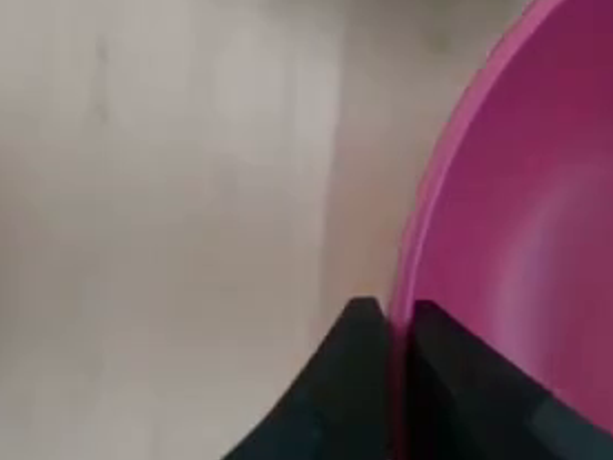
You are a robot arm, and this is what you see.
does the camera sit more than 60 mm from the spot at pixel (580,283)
Yes
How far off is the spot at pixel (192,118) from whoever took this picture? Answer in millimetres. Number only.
221
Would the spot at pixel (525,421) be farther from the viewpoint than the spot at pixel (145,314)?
No
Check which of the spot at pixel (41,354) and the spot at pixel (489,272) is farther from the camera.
spot at pixel (41,354)
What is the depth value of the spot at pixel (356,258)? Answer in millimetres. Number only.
221
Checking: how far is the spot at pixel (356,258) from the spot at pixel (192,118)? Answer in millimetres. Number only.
67
